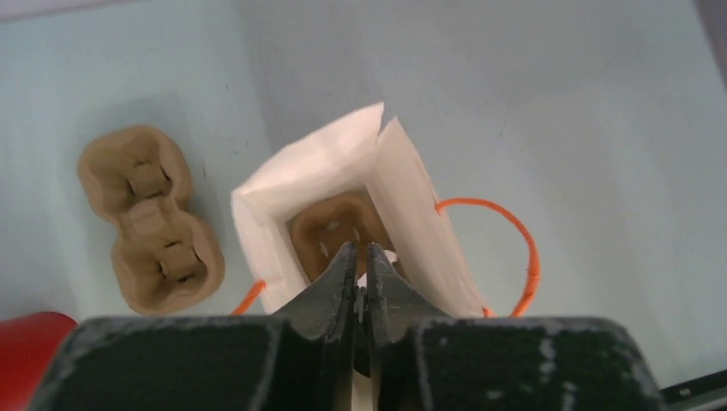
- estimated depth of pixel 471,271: 500 millimeters.
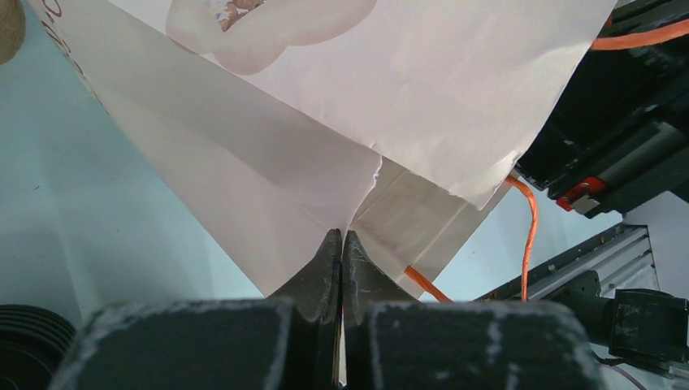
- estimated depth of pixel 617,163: 134 millimeters.
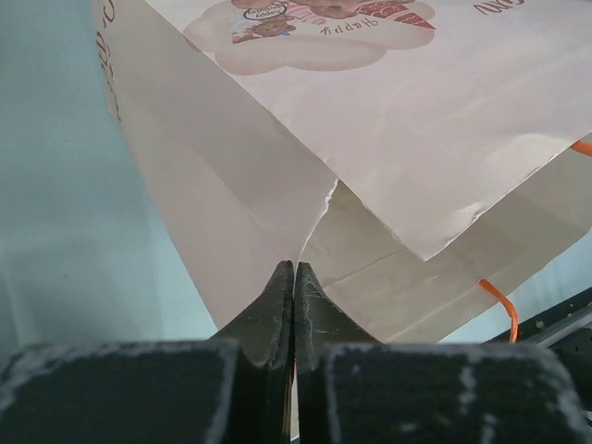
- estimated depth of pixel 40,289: 268 millimeters.
